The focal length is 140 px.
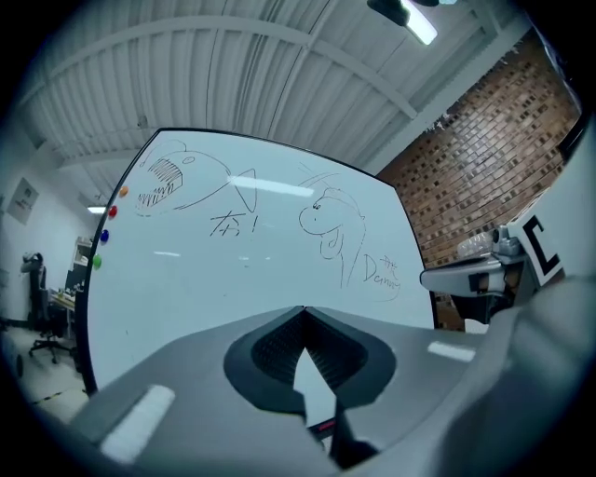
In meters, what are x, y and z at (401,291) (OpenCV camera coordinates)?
(0.377, 0.201, 0.438)

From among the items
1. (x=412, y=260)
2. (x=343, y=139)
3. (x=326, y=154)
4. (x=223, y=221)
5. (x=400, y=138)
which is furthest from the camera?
(x=326, y=154)

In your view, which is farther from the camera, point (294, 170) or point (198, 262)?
point (294, 170)

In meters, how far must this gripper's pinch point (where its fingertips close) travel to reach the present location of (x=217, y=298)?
0.217

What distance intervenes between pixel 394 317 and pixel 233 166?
0.696 metres

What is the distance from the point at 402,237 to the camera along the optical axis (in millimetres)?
581

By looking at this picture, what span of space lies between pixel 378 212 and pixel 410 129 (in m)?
1.498

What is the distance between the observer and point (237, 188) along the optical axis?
34.3cm

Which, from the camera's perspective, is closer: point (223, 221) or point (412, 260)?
point (223, 221)

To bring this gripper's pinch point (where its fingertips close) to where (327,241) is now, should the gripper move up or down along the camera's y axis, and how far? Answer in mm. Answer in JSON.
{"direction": "up", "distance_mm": 40}

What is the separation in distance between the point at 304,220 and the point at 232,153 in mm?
317

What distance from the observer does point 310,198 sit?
43.2 centimetres

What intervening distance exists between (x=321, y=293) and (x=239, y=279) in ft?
0.622

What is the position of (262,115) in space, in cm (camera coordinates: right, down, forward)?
(-41.3, -131.1, 121.1)

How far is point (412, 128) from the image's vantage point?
3.493 feet

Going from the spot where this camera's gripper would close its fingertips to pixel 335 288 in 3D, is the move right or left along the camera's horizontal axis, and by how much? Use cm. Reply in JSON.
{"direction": "right", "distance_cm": 8.2}

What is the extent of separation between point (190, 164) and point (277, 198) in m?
0.278

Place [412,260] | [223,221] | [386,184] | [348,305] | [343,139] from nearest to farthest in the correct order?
[223,221]
[348,305]
[412,260]
[386,184]
[343,139]

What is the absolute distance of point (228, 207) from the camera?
0.316 metres

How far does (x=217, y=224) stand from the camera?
0.290m

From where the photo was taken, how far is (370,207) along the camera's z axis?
55.5 centimetres

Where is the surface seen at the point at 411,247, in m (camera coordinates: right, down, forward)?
(0.538, 0.050, 0.580)

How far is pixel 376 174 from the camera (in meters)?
1.580

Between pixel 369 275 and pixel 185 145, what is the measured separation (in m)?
0.714

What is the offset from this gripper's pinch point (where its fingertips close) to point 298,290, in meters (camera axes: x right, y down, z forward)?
(-0.012, 0.066, 0.194)

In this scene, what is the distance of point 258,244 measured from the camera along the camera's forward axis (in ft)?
1.019

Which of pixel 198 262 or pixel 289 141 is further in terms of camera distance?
pixel 289 141
